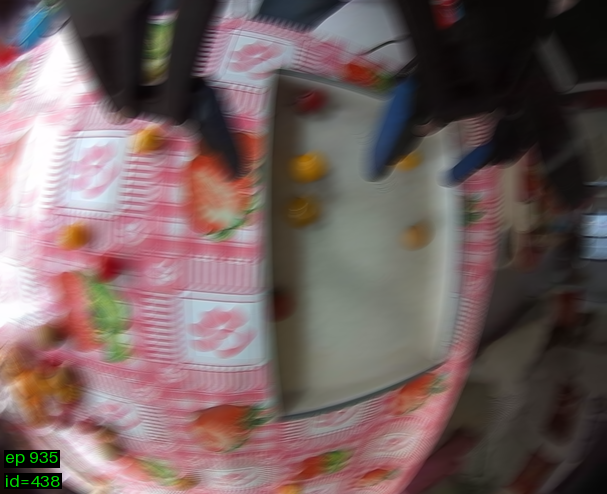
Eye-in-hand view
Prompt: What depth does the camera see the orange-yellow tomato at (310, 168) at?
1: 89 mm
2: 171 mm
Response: 2

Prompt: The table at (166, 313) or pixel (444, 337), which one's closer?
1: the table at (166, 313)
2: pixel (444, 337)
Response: 1

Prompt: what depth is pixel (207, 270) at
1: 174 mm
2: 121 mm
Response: 1

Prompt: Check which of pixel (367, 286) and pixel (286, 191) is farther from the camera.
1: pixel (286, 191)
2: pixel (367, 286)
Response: 2

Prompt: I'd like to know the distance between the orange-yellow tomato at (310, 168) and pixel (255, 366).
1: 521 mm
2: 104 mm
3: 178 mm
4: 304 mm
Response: 3

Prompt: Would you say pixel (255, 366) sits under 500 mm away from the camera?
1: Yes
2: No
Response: 1

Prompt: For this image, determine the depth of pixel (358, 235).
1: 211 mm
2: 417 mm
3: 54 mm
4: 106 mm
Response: 1

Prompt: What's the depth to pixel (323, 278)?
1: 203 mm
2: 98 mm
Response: 1

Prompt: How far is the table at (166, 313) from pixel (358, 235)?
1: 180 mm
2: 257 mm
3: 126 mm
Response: 1

